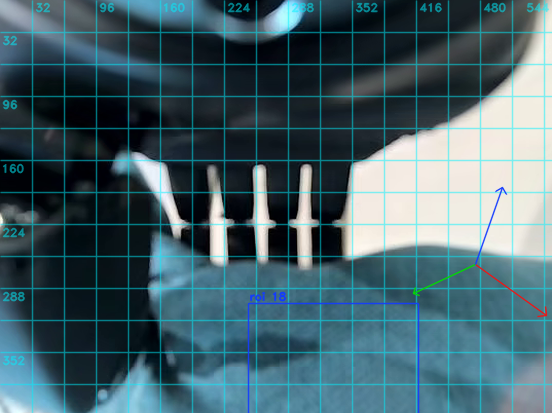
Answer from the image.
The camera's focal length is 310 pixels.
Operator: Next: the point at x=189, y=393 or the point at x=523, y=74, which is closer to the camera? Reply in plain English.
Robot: the point at x=189, y=393
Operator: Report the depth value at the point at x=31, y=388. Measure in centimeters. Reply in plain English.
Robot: Depth: 5.9 cm.
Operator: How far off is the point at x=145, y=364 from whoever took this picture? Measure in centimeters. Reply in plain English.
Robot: It's about 7.9 cm away.
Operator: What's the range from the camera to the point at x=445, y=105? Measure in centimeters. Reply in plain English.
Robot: About 6.2 cm from the camera.
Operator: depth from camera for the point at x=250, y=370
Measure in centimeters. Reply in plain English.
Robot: Close to 7.3 cm.
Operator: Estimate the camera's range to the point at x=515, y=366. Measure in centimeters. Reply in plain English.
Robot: Roughly 6.7 cm from the viewpoint.
